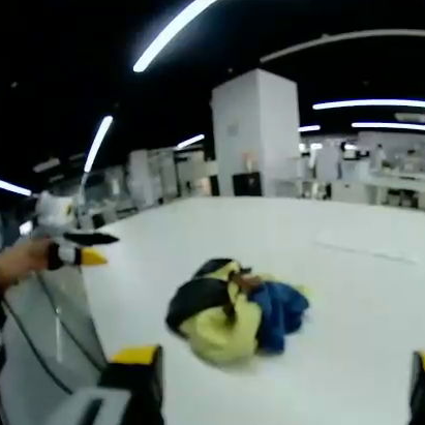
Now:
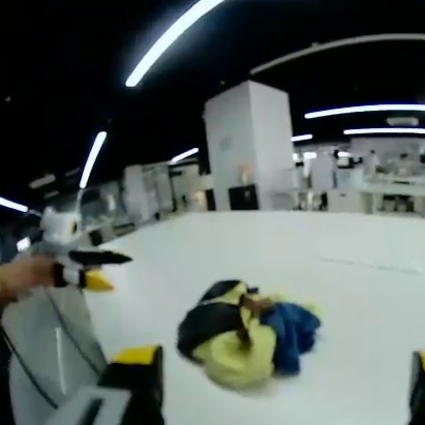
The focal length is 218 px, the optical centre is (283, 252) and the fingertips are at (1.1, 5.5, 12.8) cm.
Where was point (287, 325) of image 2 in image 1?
[274, 304]
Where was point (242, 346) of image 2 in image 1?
[227, 322]
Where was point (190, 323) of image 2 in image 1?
[180, 298]
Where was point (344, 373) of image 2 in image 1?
[330, 357]
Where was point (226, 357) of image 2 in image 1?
[211, 331]
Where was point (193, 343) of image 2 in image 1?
[181, 317]
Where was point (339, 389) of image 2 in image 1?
[323, 372]
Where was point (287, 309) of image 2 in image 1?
[277, 288]
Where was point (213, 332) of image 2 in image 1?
[201, 307]
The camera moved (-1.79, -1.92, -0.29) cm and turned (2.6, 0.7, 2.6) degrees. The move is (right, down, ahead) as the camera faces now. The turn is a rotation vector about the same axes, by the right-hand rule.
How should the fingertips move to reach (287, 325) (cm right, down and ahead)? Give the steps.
In image 1: (274, 304)
Lens distortion: small
With the camera's turn undone = (274, 304) rotated by (-2.6, -0.7, -2.6) degrees = (274, 315)
Parallax in x = 274 − 287 = -13 px
Pixels from centre = 274 − 283 = -9 px
Depth = (focal length × move right − pixels from centre × move ahead) / parallax = (218 × (-1.79) − (-9) × (-0.29)) / (-13) = (-390.22 − 2.61) / (-13) = -392.83 / (-13) = 30.2 cm
Right of the camera ≈ 0.5 cm
Down from the camera ≈ 10.7 cm
From the fingertips = (right, down, depth) − fingertips = (0.5, 10.7, 30.2) − (1.1, 5.5, 12.8) = (-0.6, 5.2, 17.4) cm
Between the fingers? no
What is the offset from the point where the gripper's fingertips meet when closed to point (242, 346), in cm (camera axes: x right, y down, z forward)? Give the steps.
In image 1: (227, 322)
Lens distortion: small
With the camera's turn undone = (227, 322) rotated by (-2.6, -0.7, -2.6) degrees = (227, 336)
Parallax in x = 227 − 242 = -15 px
Pixels from centre = 227 − 283 = -56 px
Depth = (focal length × move right − pixels from centre × move ahead) / parallax = (218 × (-1.79) − (-56) × (-0.29)) / (-15) = (-390.22 − 16.24) / (-15) = -406.46 / (-15) = 27.1 cm
Right of the camera ≈ -5.6 cm
Down from the camera ≈ 12.8 cm
From the fingertips = (right, down, depth) − fingertips = (-5.6, 12.8, 27.1) − (1.1, 5.5, 12.8) = (-6.7, 7.3, 14.3) cm
Between the fingers? no
